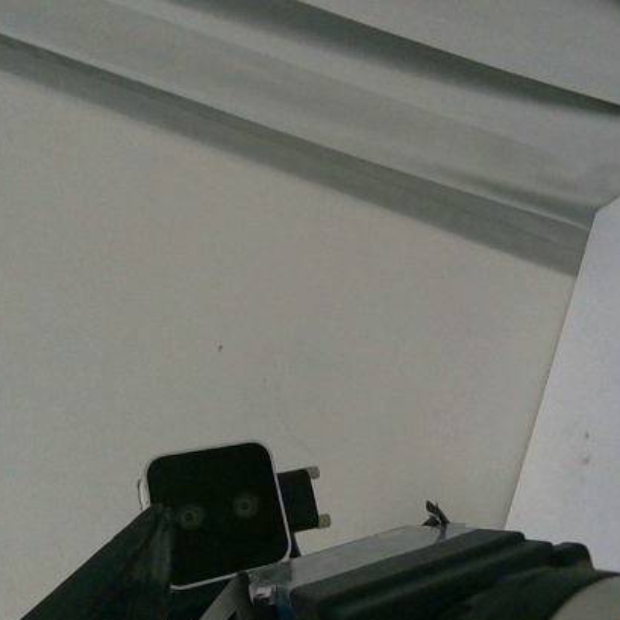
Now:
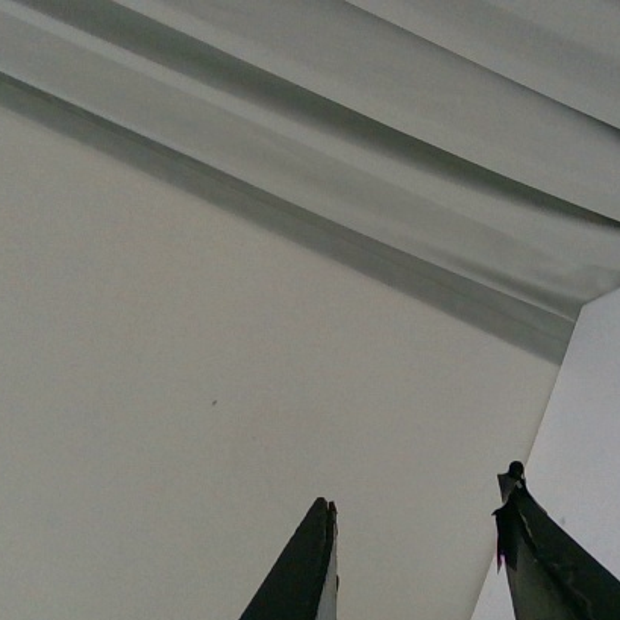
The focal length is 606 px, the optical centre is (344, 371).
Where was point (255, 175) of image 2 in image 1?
[239, 102]
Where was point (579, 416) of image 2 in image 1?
[598, 326]
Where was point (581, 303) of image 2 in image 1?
[594, 209]
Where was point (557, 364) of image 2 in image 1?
[572, 276]
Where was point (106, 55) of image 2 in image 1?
out of view
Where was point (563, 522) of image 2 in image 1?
[587, 435]
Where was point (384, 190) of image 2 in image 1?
[375, 102]
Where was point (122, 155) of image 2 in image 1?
[98, 95]
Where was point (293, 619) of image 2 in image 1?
on the gripper
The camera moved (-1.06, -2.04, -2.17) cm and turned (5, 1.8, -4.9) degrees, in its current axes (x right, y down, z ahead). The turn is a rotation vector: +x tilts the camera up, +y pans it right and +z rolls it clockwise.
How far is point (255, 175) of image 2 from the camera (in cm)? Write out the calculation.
Match in image 1: (239, 102)
Lens distortion: small
Corrected for the turn = (239, 102) rotated by (-5, -1.8, 4.9) degrees = (244, 153)
Parallax in y = 153 - 175 = -22 px
Pixels from centre = 153 - 371 = -218 px
Depth = (focal length × move down - pixels from centre × move ahead) / parallax = (606 × (-2.04) - (-218) × (-2.17)) / (-22) = (-1236.24 - 473.06) / (-22) = -1709.3 / (-22) = 77.7 cm
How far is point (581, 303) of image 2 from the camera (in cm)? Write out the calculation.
Match in image 1: (594, 209)
Lens distortion: small
Corrected for the turn = (594, 209) rotated by (-5, -1.8, 4.9) degrees = (578, 286)
Parallax in y = 286 - 303 = -17 px
Pixels from centre = 286 - 371 = -85 px
Depth = (focal length × move down - pixels from centre × move ahead) / parallax = (606 × (-2.04) - (-85) × (-2.17)) / (-17) = (-1236.24 - 184.45) / (-17) = -1420.69 / (-17) = 83.6 cm
